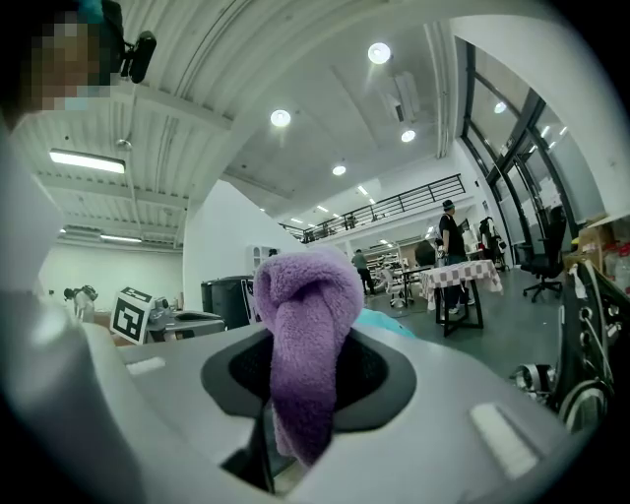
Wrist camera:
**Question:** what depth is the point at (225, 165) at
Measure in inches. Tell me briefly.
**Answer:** From the viewpoint of this photo, the point at (225, 165) is 61.8 inches away.

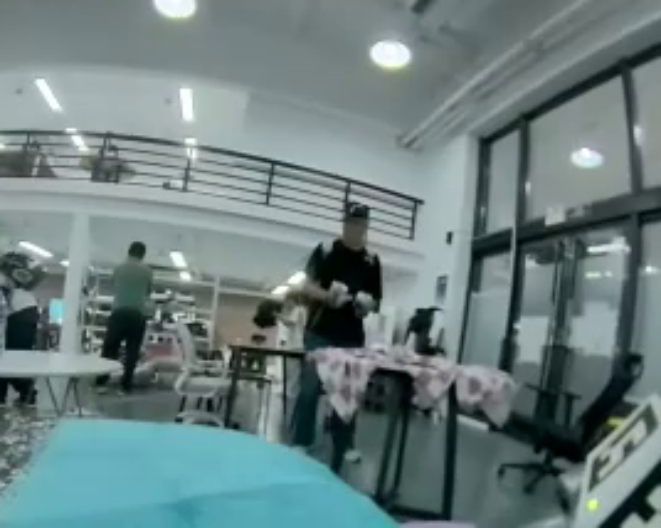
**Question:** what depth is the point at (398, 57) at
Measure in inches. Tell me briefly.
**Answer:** From the viewpoint of this photo, the point at (398, 57) is 202.7 inches away.

